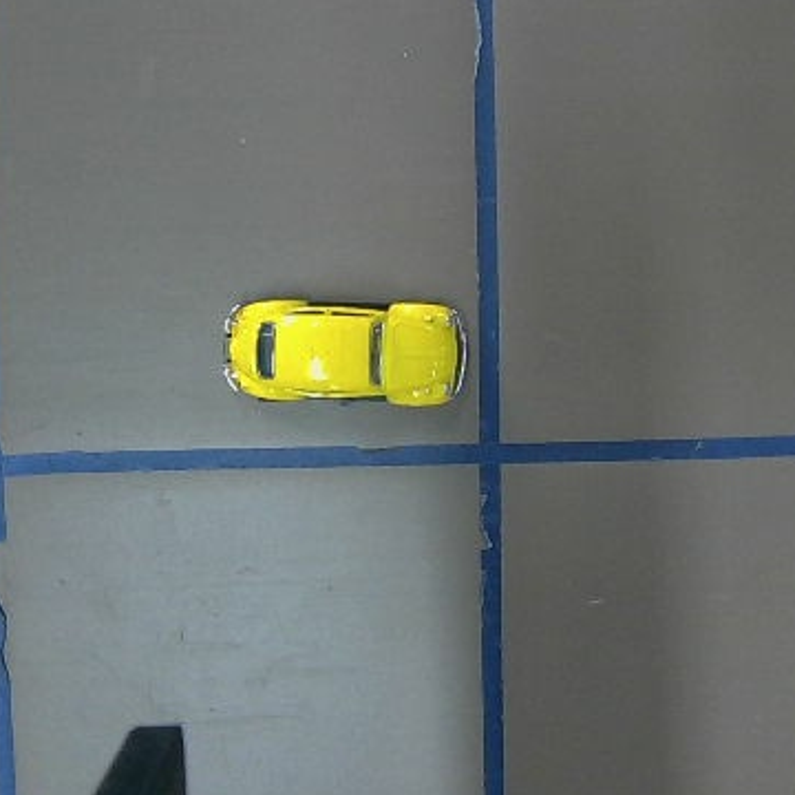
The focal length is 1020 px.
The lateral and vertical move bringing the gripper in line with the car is 4 centimeters to the left and 4 centimeters up.
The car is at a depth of 47 centimeters.
